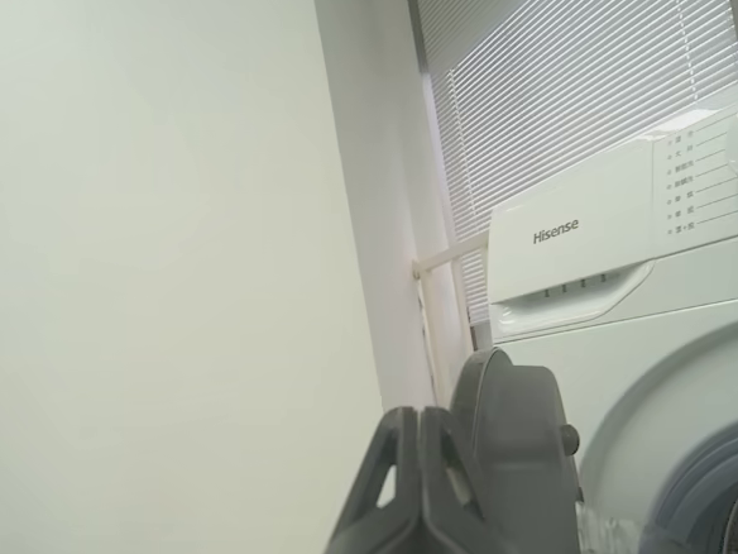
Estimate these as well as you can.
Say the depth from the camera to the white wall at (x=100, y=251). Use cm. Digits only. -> 184.9
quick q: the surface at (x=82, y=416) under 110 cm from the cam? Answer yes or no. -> No
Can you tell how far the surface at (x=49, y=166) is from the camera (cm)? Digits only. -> 188.7
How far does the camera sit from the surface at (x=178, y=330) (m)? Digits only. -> 1.786
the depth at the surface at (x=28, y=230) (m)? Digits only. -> 1.874
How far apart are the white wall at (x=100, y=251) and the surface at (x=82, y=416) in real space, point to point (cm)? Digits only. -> 50.0
